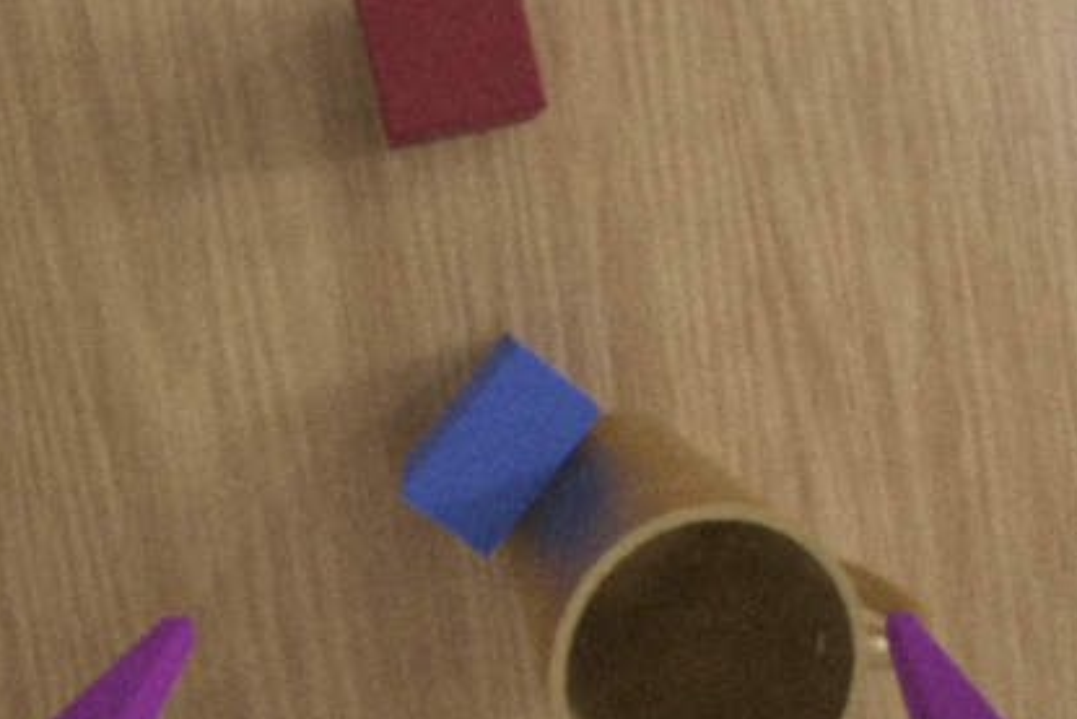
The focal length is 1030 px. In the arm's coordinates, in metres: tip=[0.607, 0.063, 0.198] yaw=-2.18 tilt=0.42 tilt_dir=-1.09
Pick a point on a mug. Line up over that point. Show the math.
Mug: pixel (689, 600)
Spot straight below the gripper: (472, 412)
Gap right in the picture ≈ 0.067 m
Gap up in the picture ≈ -0.065 m
Picture right, in the arm's axes = (cos(yaw), sin(yaw)) = (cos(-2.18), sin(-2.18)) = (-0.572, -0.820)
Picture up, in the arm's axes = (-sin(yaw), cos(yaw)) = (0.820, -0.572)
Move = gap right · picture right + gap up · picture up = 0.067 · (-0.572, -0.820) + (-0.065) · (0.820, -0.572) = (-0.092, -0.018) m
New position = tip + move = (0.607, 0.063) + (-0.092, -0.018) = (0.515, 0.045) m
Distance to move = √((-0.092)² + (-0.018)²) = 0.094 m
Lined up before the move (within 0.02 m)? 0.094 ≥ 0.02, so no
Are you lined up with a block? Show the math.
Block: pixel (496, 445)
Spot straight below the gripper: (472, 412)
Gap right in the picture ≈ 0.006 m
Gap up in the picture ≈ -0.009 m
Picture right, in the arm's axes = (cos(yaw), sin(yaw)) = (cos(-2.18), sin(-2.18)) = (-0.572, -0.820)
Picture up, in the arm's axes = (-sin(yaw), cos(yaw)) = (0.820, -0.572)
Move = gap right · picture right + gap up · picture up = 0.006 · (-0.572, -0.820) + (-0.009) · (0.820, -0.572) = (-0.011, 0.000) m
New position = tip + move = (0.607, 0.063) + (-0.011, 0.000) = (0.596, 0.063) m
Distance to move = √((-0.011)² + 0.000²) = 0.011 m
Lined up (within 0.02 m)? 0.011 < 0.02, so yes
